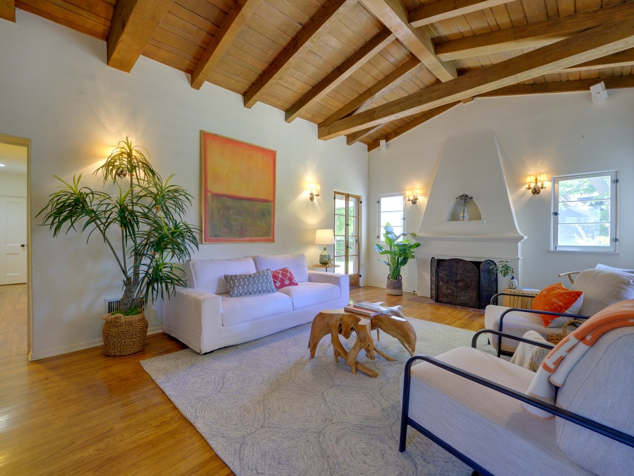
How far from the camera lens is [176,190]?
324 cm

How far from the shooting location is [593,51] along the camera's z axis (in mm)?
3026

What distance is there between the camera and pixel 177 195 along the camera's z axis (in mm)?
3550

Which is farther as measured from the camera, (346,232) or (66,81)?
(346,232)

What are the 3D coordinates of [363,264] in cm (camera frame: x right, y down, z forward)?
(104, 62, 675)

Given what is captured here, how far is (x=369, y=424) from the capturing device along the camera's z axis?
1.87m

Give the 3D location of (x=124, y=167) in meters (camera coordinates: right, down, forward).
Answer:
(-2.09, -0.76, 3.07)

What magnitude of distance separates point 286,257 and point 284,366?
1.97 metres

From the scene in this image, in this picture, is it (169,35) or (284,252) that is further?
(284,252)

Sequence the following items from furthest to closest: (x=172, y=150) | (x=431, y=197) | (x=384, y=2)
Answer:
(x=431, y=197)
(x=172, y=150)
(x=384, y=2)

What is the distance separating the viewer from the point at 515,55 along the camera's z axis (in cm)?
424

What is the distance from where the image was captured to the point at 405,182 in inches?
246

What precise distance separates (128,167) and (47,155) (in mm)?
707

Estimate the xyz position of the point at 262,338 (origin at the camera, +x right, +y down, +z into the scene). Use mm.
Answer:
(-639, 1163, 3368)

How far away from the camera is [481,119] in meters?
5.38

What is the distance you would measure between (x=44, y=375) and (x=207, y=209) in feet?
7.64

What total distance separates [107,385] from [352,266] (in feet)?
16.3

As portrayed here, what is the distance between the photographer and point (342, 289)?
14.3 feet

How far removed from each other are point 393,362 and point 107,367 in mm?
2628

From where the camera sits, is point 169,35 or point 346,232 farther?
point 346,232

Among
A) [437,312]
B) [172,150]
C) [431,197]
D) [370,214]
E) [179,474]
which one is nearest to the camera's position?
[179,474]

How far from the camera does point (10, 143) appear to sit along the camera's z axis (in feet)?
8.79

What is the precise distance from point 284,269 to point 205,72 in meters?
2.71
